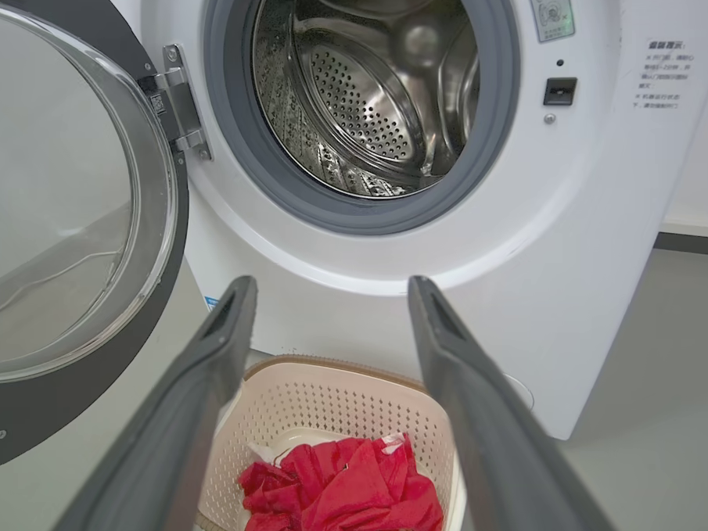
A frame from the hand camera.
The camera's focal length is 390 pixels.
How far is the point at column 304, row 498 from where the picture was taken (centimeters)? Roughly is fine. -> The depth is 50 cm.
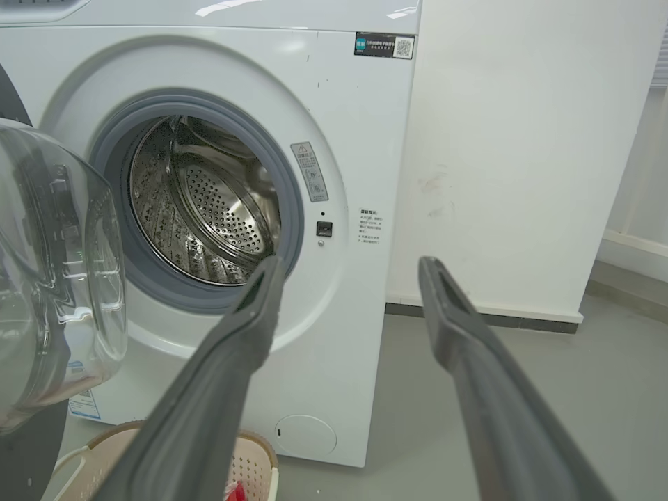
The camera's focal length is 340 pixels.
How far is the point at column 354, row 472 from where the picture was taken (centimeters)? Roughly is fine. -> The depth is 67 cm.
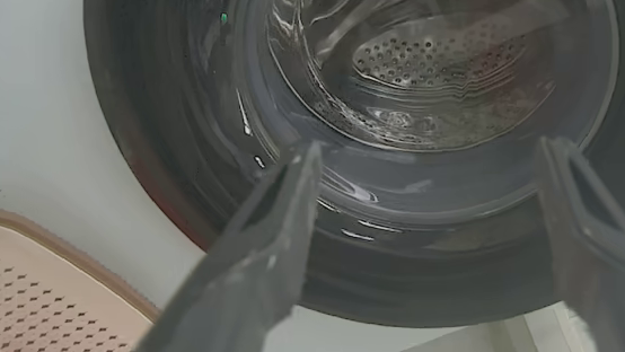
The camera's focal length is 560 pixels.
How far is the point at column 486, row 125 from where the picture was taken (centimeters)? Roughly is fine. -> The depth is 52 cm.
